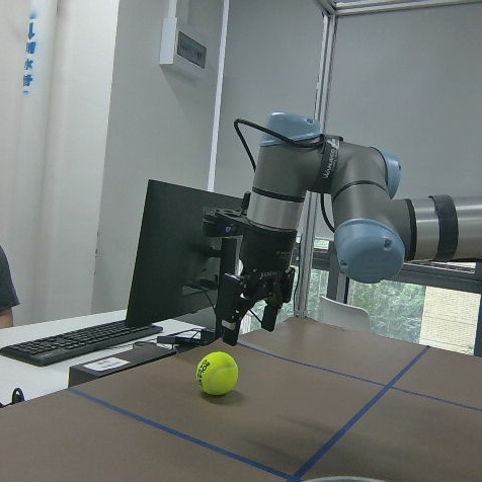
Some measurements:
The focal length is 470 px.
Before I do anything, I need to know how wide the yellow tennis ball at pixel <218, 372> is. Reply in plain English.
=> In reality, the yellow tennis ball at pixel <218, 372> is 6.5 cm wide.
